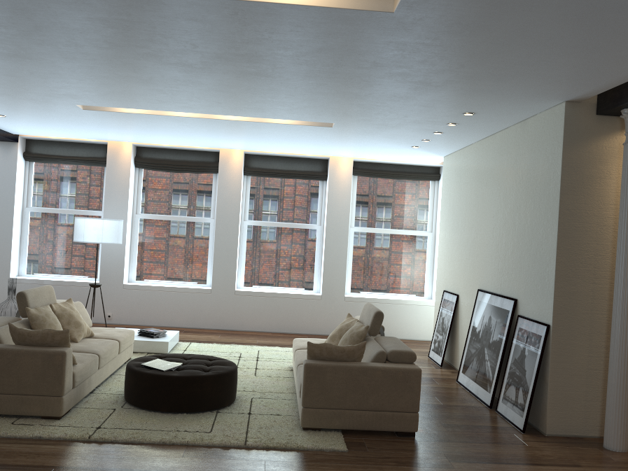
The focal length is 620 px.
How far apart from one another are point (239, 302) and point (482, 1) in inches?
301

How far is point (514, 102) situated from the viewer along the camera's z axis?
226 inches

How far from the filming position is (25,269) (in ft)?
34.3

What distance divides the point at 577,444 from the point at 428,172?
621 centimetres

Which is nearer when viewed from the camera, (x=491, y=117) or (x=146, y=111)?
(x=491, y=117)

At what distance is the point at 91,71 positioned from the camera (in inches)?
216

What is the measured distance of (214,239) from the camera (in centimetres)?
1033

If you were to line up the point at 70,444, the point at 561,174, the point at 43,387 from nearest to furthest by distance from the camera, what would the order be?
the point at 70,444, the point at 43,387, the point at 561,174

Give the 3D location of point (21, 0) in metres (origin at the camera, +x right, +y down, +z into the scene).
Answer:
(-1.81, -1.45, 3.82)

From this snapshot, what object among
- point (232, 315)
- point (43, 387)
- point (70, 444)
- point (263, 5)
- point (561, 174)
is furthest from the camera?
point (232, 315)

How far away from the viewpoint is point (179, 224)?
1063 centimetres

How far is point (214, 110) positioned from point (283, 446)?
383cm

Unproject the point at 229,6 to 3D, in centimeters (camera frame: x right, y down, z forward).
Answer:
(-50, -137, 372)

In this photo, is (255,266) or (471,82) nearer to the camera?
(471,82)

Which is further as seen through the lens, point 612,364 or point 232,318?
point 232,318

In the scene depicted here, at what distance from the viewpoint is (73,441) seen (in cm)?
465

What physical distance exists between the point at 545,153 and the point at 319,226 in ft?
17.4

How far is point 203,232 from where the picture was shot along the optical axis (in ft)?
34.9

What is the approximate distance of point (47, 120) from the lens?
27.5ft

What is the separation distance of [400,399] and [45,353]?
116 inches

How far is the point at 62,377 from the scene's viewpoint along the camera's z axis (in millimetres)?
5074

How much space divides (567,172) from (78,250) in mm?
8029

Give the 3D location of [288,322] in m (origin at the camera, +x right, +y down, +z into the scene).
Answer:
(-0.42, 1.46, 10.41)
